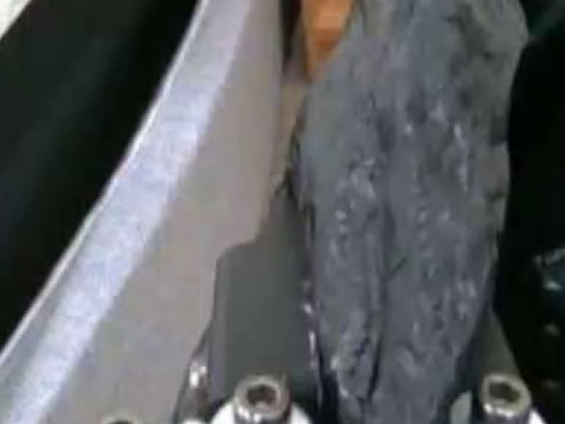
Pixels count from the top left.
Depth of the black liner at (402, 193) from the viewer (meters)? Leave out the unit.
0.11
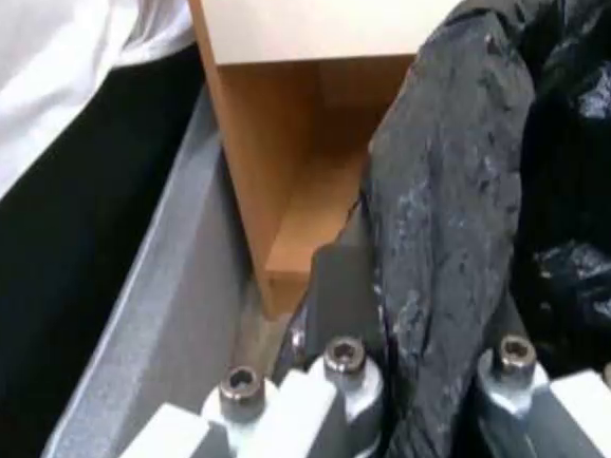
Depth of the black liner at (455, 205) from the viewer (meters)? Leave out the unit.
0.11
